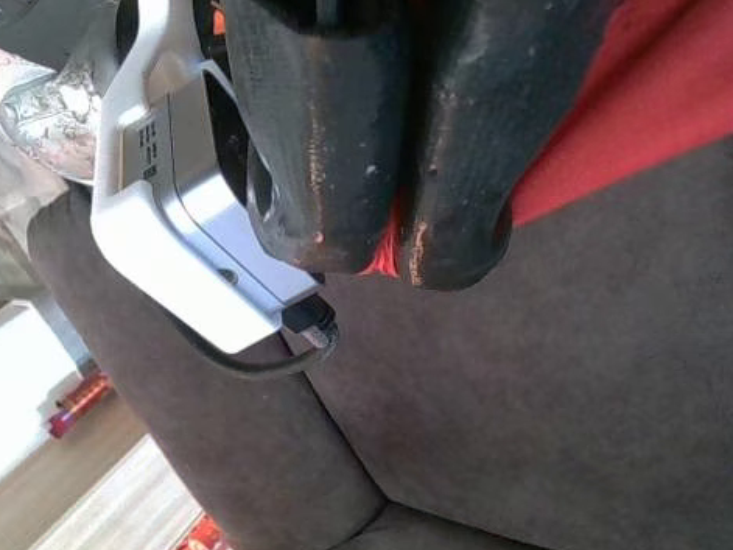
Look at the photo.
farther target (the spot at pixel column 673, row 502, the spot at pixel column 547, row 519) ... The spot at pixel column 547, row 519
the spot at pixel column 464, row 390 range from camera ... 57.4cm
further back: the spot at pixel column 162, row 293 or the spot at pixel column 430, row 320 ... The spot at pixel column 430, row 320
